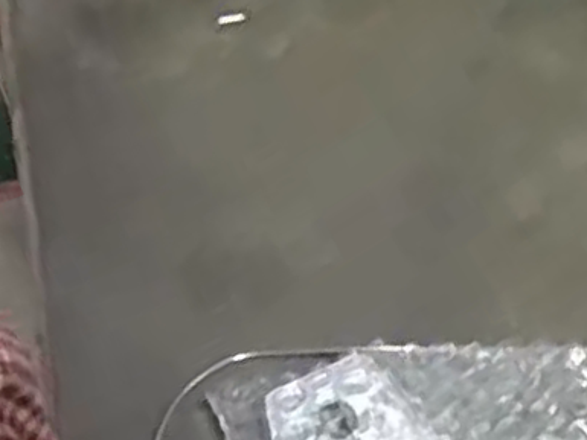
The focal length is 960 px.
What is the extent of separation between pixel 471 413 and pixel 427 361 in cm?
1.9

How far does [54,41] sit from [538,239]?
0.17 m

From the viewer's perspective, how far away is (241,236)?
28.8cm

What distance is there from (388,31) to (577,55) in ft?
0.22

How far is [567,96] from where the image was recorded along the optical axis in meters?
0.32

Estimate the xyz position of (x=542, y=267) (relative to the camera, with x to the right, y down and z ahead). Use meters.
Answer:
(0.075, 0.014, 0.291)

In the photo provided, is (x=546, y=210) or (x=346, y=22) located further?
(x=346, y=22)

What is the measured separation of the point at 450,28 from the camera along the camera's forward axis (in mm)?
334

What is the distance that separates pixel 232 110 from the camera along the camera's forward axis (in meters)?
0.31

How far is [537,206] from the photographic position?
0.30m

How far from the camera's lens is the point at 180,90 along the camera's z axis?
31.2 cm

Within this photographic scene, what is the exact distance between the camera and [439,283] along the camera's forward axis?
0.29m

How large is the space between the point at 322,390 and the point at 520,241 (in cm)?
9.0

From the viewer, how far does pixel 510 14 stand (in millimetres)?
339

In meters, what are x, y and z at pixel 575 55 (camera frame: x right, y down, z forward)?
(0.098, -0.057, 0.329)

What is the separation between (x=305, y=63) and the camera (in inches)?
12.76

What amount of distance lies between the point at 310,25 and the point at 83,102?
0.08 m

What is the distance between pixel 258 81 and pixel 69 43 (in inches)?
2.64

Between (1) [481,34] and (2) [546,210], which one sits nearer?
(2) [546,210]

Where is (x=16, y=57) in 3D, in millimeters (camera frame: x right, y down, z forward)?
(-96, -56, 328)
